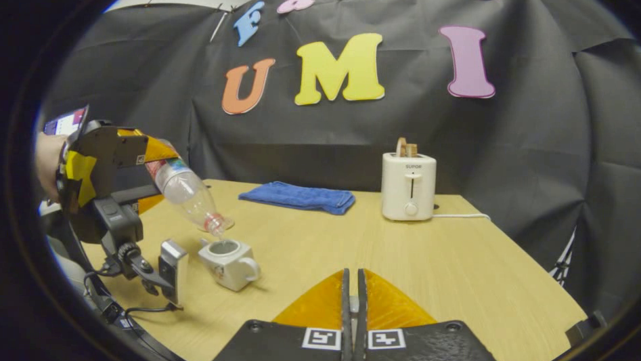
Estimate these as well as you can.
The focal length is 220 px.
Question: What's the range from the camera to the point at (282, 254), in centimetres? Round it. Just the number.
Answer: 35

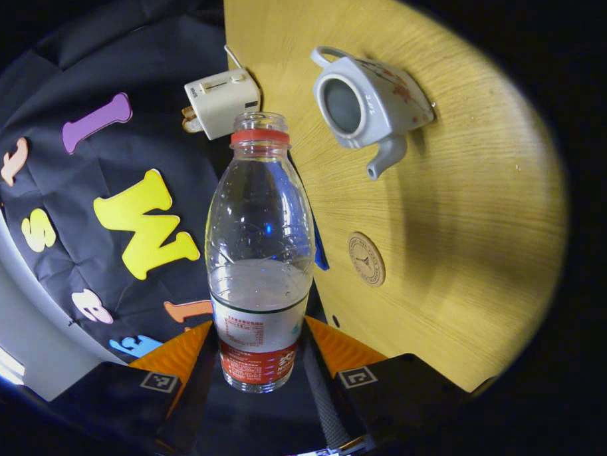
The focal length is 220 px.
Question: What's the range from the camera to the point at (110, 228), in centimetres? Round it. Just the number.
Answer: 51

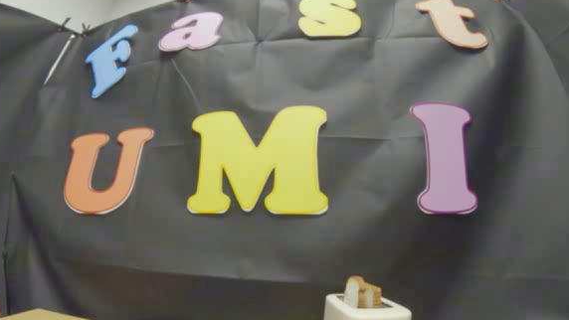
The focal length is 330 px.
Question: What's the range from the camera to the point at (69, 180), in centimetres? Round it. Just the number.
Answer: 84

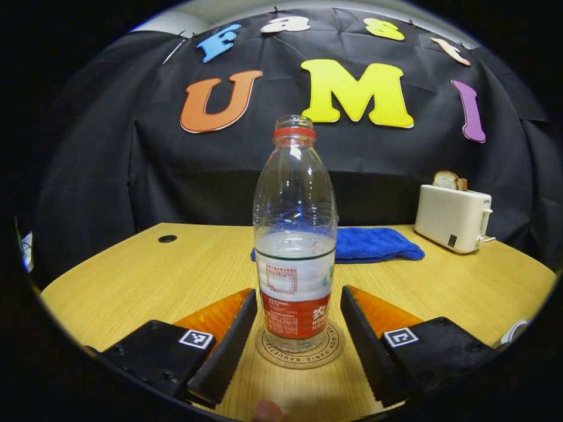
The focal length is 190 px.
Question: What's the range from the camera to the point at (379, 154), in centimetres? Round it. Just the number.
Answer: 45

